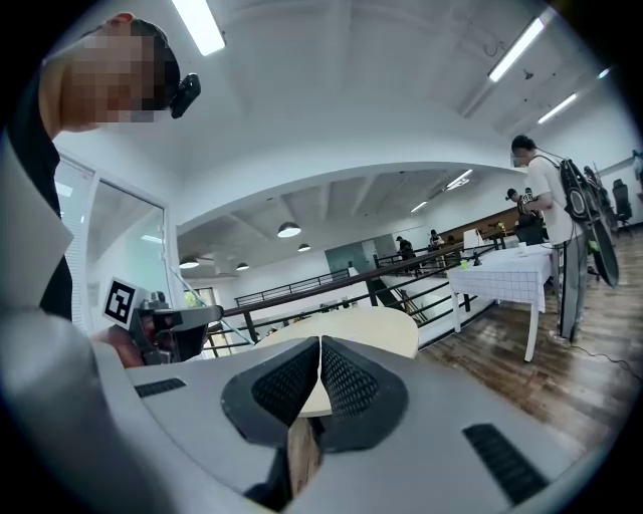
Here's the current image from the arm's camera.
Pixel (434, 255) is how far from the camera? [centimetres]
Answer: Looks like 150.7 centimetres.
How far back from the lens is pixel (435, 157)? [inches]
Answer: Close to 62.1 inches.
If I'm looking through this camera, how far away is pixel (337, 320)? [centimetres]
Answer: Roughly 105.8 centimetres.
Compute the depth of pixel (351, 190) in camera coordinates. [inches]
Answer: Its depth is about 191.1 inches.
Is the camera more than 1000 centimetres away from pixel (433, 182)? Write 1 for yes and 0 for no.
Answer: 0
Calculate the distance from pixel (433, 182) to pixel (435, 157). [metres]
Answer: Best guess: 4.406 metres.
